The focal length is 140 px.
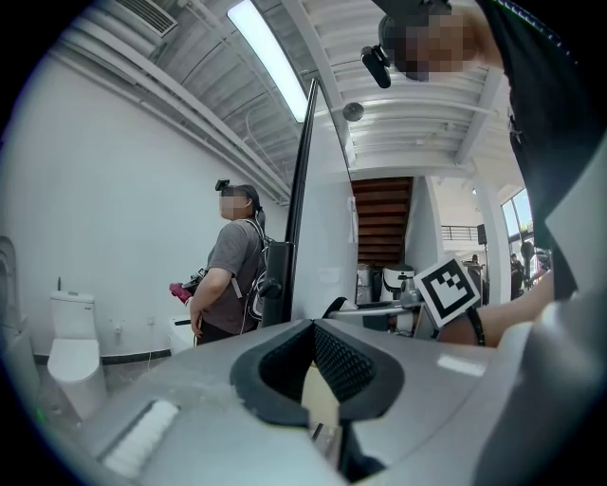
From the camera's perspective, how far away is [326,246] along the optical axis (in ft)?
1.122

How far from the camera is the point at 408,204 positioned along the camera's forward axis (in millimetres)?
2184

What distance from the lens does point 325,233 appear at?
1.105ft

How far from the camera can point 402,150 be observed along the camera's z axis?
5.203 feet

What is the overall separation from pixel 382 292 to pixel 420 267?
2.565 feet

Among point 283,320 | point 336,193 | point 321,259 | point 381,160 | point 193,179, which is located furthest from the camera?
point 381,160

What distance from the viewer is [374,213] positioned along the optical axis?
251.0 centimetres

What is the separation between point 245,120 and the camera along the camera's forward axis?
1406mm

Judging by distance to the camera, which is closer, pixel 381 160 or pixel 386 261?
pixel 381 160

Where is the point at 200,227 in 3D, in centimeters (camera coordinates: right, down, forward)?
(-129.9, -21.9, 153.3)

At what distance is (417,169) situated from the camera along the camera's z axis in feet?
5.102

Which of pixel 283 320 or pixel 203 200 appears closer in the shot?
pixel 283 320

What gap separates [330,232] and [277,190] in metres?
2.323

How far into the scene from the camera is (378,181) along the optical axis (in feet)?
6.902

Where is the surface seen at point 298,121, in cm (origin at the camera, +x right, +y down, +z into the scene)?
(-7.4, -121.2, 115.5)

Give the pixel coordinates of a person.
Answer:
(232, 262)

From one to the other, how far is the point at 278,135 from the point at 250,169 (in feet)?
2.156

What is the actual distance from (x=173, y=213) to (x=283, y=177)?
1.752 metres
